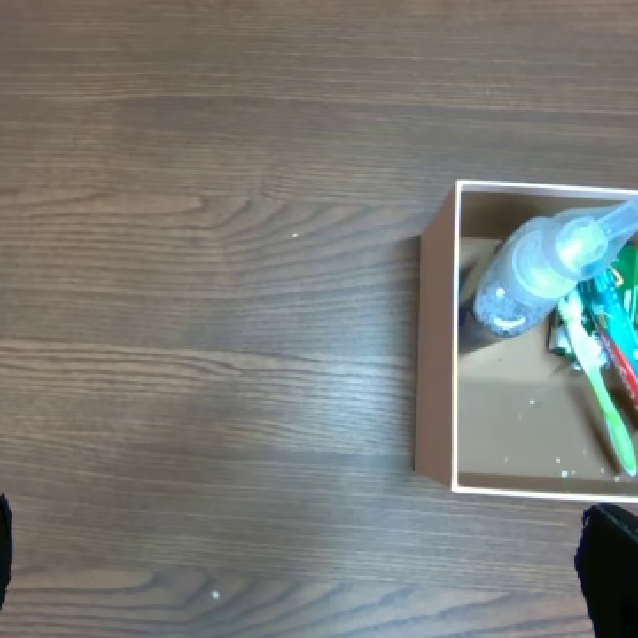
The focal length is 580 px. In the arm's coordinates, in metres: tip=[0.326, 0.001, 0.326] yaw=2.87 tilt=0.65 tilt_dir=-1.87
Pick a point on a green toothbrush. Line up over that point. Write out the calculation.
Green toothbrush: at (621, 443)
Spot straight below the gripper: (289, 453)
Offset right in the image ≈ 0.234 m
Offset up in the image ≈ 0.010 m
Image right, in the arm's axes = (cos(yaw), sin(yaw)) = (cos(2.87), sin(2.87)) = (-0.963, 0.268)
Image up, in the arm's axes = (-sin(yaw), cos(yaw)) = (-0.268, -0.963)
Move = offset right × image right + offset up × image up = 0.234 × (-0.963, 0.268) + 0.010 × (-0.268, -0.963) = (-0.228, 0.053) m
New position = tip + move = (0.326, 0.001) + (-0.228, 0.053) = (0.098, 0.054) m
Distance to move = √((-0.228)² + 0.053²) = 0.234 m
Already lined up (within 0.02 m)? 0.234 ≥ 0.02, so no
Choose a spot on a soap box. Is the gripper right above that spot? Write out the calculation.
Soap box: at (509, 442)
Spot straight below the gripper: (289, 453)
Offset right in the image ≈ 0.163 m
Offset up in the image ≈ 0.010 m
Image right, in the arm's axes = (cos(yaw), sin(yaw)) = (cos(2.87), sin(2.87)) = (-0.963, 0.268)
Image up, in the arm's axes = (-sin(yaw), cos(yaw)) = (-0.268, -0.963)
Move = offset right × image right + offset up × image up = 0.163 × (-0.963, 0.268) + 0.010 × (-0.268, -0.963) = (-0.160, 0.034) m
New position = tip + move = (0.326, 0.001) + (-0.160, 0.034) = (0.166, 0.035) m
Distance to move = √((-0.160)² + 0.034²) = 0.164 m
Lined up (within 0.02 m)? 0.164 ≥ 0.02, so no
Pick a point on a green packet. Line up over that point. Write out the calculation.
Green packet: at (631, 264)
Spot straight below the gripper: (289, 453)
Offset right in the image ≈ 0.251 m
Offset up in the image ≈ 0.139 m
Image right, in the arm's axes = (cos(yaw), sin(yaw)) = (cos(2.87), sin(2.87)) = (-0.963, 0.268)
Image up, in the arm's axes = (-sin(yaw), cos(yaw)) = (-0.268, -0.963)
Move = offset right × image right + offset up × image up = 0.251 × (-0.963, 0.268) + 0.139 × (-0.268, -0.963) = (-0.279, -0.067) m
New position = tip + move = (0.326, 0.001) + (-0.279, -0.067) = (0.047, -0.066) m
Distance to move = √((-0.279)² + (-0.067)²) = 0.287 m
Already lined up (within 0.02 m)? 0.287 ≥ 0.02, so no
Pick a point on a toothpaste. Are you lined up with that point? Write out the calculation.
Toothpaste: at (624, 346)
Spot straight below the gripper: (289, 453)
Offset right in the image ≈ 0.230 m
Offset up in the image ≈ 0.076 m
Image right, in the arm's axes = (cos(yaw), sin(yaw)) = (cos(2.87), sin(2.87)) = (-0.963, 0.268)
Image up, in the arm's axes = (-sin(yaw), cos(yaw)) = (-0.268, -0.963)
Move = offset right × image right + offset up × image up = 0.230 × (-0.963, 0.268) + 0.076 × (-0.268, -0.963) = (-0.242, -0.012) m
New position = tip + move = (0.326, 0.001) + (-0.242, -0.012) = (0.084, -0.011) m
Distance to move = √((-0.242)² + (-0.012)²) = 0.242 m
Lined up (within 0.02 m)? 0.242 ≥ 0.02, so no
